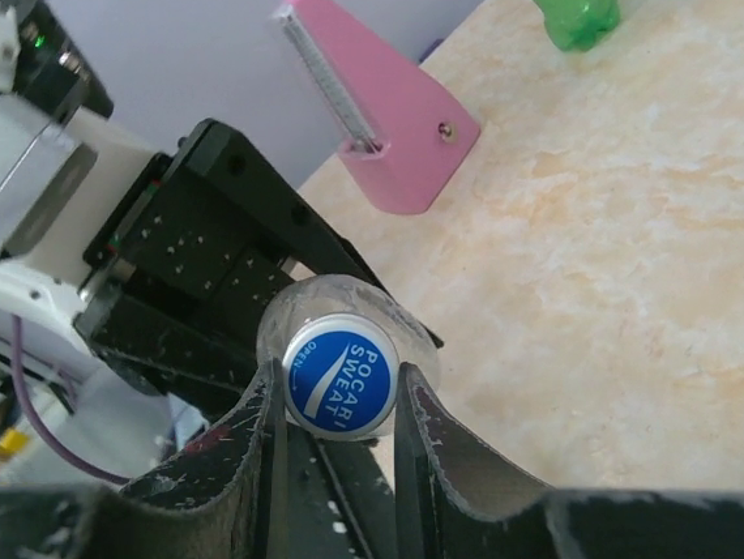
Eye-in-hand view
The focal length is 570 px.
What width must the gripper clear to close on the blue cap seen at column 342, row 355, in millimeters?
26 mm

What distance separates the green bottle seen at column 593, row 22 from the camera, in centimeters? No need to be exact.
48 cm

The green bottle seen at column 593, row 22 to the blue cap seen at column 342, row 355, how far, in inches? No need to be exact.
19 in

